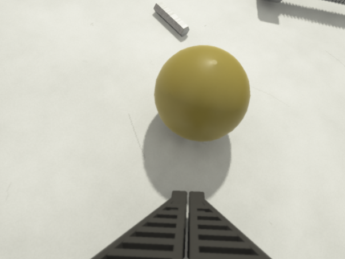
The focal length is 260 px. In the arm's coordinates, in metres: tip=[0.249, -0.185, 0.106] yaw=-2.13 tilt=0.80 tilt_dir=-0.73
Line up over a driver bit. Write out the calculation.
Driver bit: pixel (171, 19)
Where the gripper would land if it went straight down: (185, 207)
Offset right in the picture ≈ -0.016 m
Offset up in the picture ≈ 0.131 m
Picture right, in the arm's axes = (cos(yaw), sin(yaw)) = (cos(-2.13), sin(-2.13)) = (-0.531, -0.848)
Picture up, in the arm's axes = (-sin(yaw), cos(yaw)) = (0.848, -0.531)
Move = offset right × picture right + offset up × picture up = -0.016 × (-0.531, -0.848) + 0.131 × (0.848, -0.531) = (0.120, -0.056) m
Goal = tip + move = (0.249, -0.185) + (0.120, -0.056) = (0.369, -0.241) m
Distance to move = √(0.120² + (-0.056)²) = 0.132 m
Lined up before moving (within 0.02 m)? 0.132 ≥ 0.02, so no
